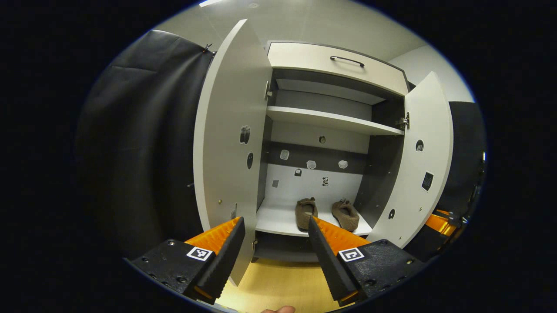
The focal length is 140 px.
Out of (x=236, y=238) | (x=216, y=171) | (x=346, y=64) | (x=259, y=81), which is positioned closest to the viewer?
(x=236, y=238)

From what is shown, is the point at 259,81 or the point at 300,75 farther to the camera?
the point at 300,75

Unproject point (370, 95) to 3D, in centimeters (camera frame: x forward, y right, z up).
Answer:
(41.7, 37.5, 29.8)

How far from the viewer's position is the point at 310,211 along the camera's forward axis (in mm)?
517

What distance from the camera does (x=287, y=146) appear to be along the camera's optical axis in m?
0.644

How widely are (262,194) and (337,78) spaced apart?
2.052ft

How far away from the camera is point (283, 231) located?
42.2 centimetres

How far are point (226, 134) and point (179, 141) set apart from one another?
2.011 feet

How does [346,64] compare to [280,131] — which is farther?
[280,131]

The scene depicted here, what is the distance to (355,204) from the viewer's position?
2.069 ft

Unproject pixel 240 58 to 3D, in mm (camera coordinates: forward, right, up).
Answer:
(142, -54, 164)

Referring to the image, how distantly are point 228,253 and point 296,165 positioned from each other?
0.594 meters

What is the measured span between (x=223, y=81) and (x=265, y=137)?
0.382 meters

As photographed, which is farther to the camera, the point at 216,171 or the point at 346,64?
the point at 346,64

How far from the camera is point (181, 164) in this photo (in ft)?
2.009

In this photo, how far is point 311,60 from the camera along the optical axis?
323mm

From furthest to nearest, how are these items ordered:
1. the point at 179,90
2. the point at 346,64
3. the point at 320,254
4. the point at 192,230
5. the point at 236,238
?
the point at 192,230, the point at 179,90, the point at 346,64, the point at 236,238, the point at 320,254

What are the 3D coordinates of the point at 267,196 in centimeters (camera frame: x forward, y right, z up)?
(70.4, -5.6, -22.1)

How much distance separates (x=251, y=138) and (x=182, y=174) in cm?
59.6

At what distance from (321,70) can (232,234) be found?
0.482m

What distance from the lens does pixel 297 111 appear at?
0.378m

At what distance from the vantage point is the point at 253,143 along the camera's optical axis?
29.7 centimetres

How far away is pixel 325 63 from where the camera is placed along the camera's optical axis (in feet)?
1.049
